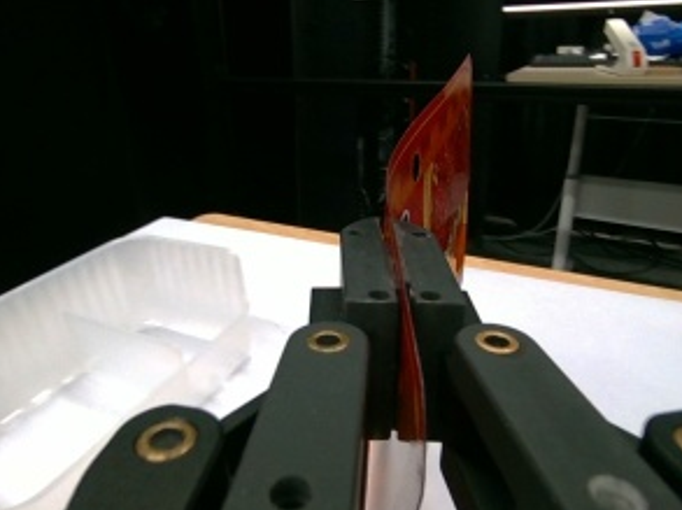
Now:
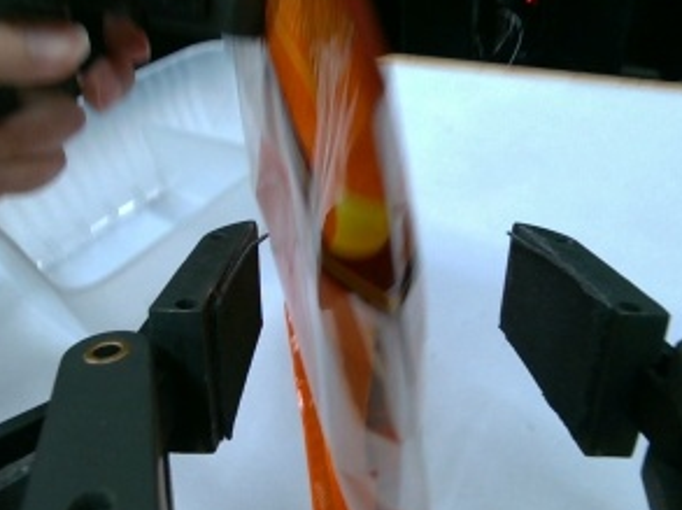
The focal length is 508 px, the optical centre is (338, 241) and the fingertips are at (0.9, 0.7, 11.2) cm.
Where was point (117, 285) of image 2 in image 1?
[51, 502]
